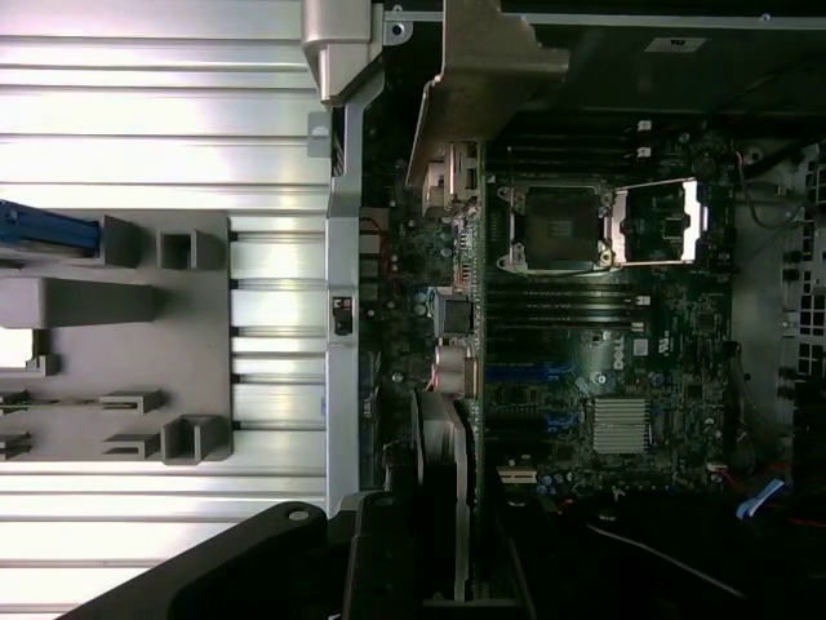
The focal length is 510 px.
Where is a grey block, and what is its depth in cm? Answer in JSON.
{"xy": [32, 302], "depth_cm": 27.9}
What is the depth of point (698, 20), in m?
0.26
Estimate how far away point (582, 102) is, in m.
0.39
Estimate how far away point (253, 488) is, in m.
0.43
